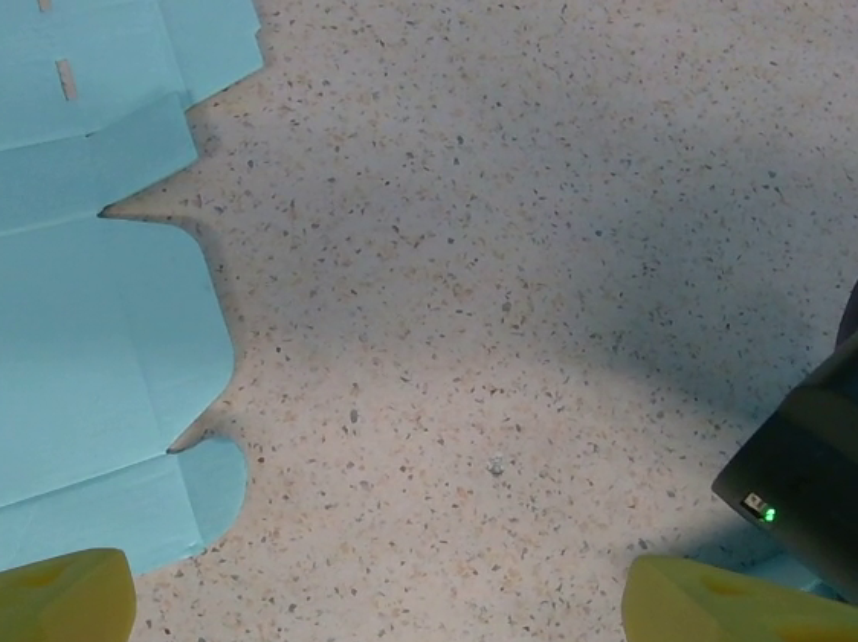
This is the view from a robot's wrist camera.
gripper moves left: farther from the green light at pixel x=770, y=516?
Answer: yes
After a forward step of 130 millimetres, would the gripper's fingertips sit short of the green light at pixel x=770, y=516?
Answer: no
